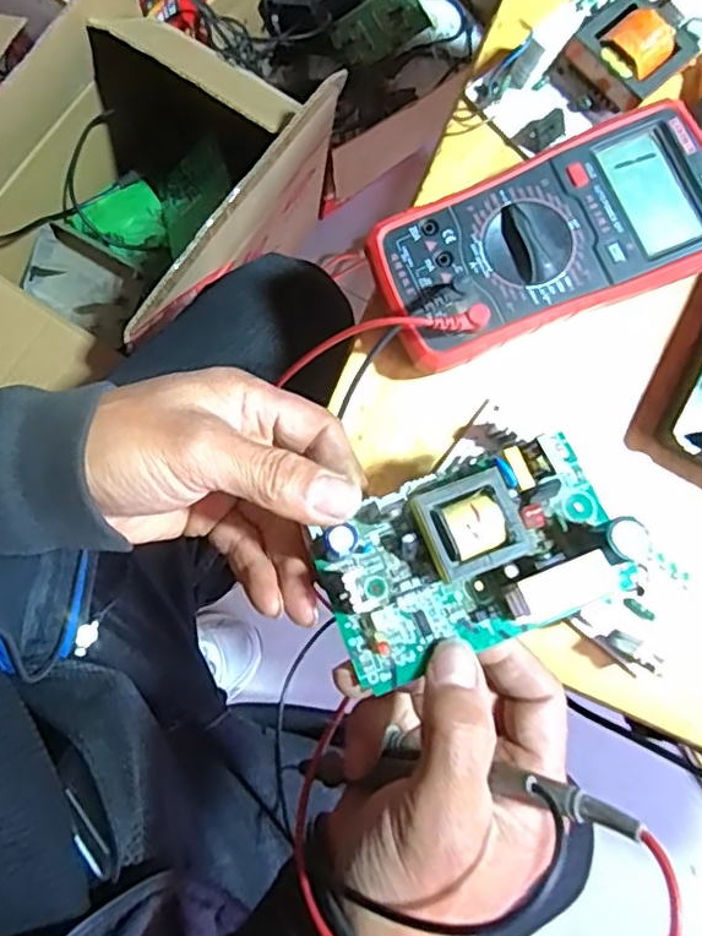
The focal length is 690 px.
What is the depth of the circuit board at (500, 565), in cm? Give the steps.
Edges: (342, 640), (636, 520)
Actual size: about 13.0 cm
Size in pixels = sqrt((636 - 342)^2 + (640 - 520)^2) = 318 px
Distance from the camera = focal length * actual size / size in pixels = 690 * 13.0 / 318 = 28.2 cm
